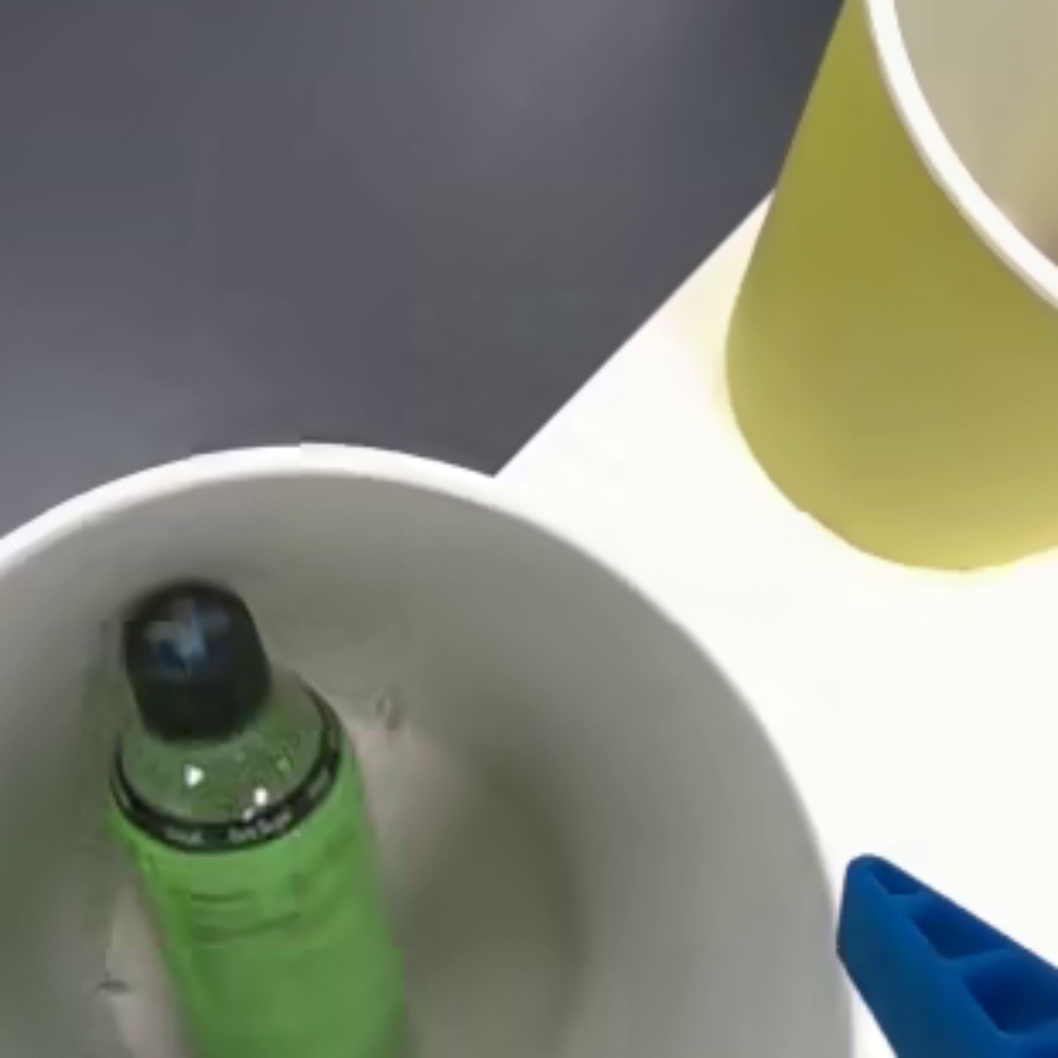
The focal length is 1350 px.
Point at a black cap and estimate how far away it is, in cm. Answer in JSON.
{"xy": [186, 660], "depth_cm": 29.3}
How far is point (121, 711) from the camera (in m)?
0.360
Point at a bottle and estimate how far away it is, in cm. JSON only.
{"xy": [250, 834], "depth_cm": 30.7}
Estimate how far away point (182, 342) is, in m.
1.285
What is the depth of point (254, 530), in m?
0.291
